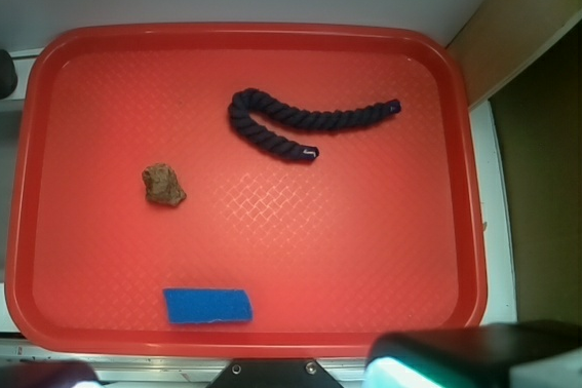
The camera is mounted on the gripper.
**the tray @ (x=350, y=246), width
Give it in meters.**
around 0.400m

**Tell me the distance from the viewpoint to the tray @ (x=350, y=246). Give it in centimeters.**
around 29.1cm

